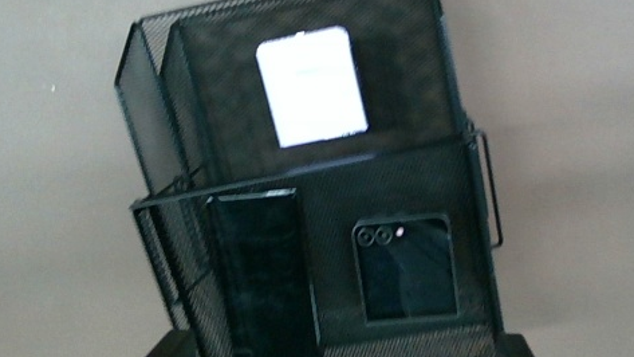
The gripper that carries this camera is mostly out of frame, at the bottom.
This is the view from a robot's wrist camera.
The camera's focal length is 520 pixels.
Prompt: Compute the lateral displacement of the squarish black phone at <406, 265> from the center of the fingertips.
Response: For the squarish black phone at <406, 265>: 3 centimeters right.

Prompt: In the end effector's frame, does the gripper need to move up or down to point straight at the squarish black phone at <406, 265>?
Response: For pointing at the squarish black phone at <406, 265>, the required vertical shift in the gripper's frame is down.

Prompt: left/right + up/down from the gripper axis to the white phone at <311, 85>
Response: Aligning the claw with the white phone at <311, 85> in the gripper's own frame takes 6 centimeters left and 9 centimeters up.

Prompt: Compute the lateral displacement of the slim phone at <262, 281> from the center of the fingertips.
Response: For the slim phone at <262, 281>: 9 centimeters left.

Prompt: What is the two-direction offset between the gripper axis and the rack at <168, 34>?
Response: To line the gripper up with the rack at <168, 34> in its own frame, it should move 18 centimeters left and 13 centimeters up.

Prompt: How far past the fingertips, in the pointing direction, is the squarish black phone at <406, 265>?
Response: 22 centimeters forward.

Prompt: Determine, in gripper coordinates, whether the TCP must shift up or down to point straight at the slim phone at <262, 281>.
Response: In the gripper's own frame, pointing straight at the slim phone at <262, 281> requires the gripper to move down.

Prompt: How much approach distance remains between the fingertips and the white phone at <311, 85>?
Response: 34 centimeters more.

